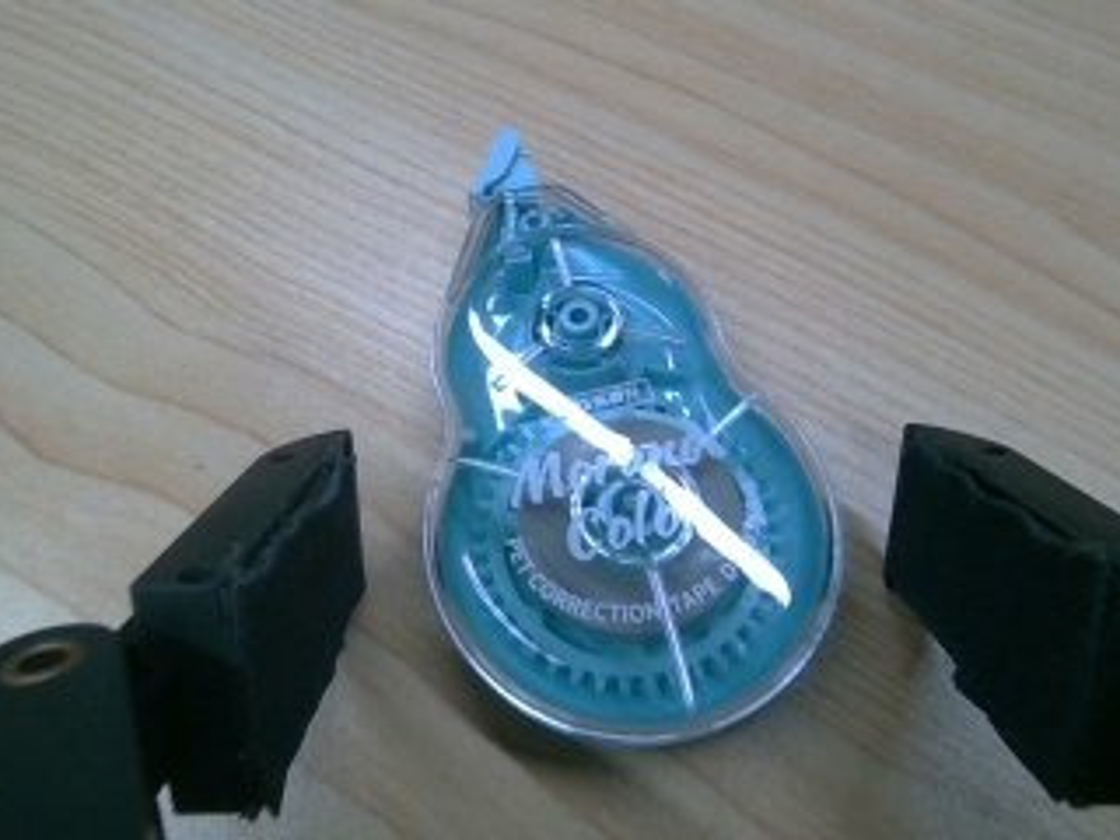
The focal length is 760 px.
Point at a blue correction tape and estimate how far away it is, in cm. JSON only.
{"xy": [635, 565], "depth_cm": 9.0}
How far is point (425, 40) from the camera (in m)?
0.153
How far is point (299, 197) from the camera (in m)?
0.135
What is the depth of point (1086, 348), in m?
0.120
